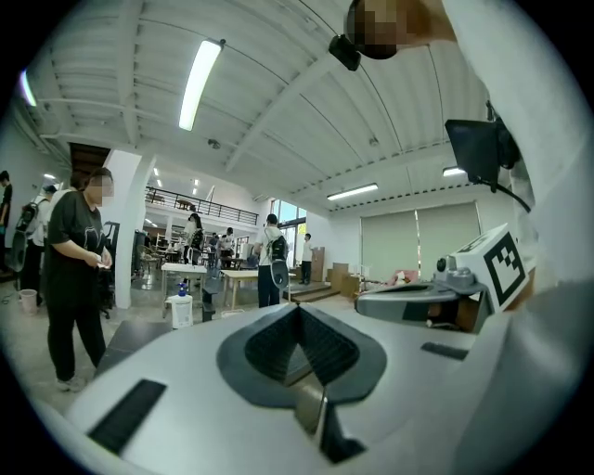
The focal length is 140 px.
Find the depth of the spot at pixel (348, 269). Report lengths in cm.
326.8 centimeters.
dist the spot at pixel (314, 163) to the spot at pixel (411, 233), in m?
2.630 meters.
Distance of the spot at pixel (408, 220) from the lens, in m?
2.756 meters.
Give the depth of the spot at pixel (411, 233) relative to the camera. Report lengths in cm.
268.0 centimeters.
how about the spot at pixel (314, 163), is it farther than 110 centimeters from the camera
Yep.
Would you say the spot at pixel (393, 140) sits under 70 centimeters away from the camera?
Nope.
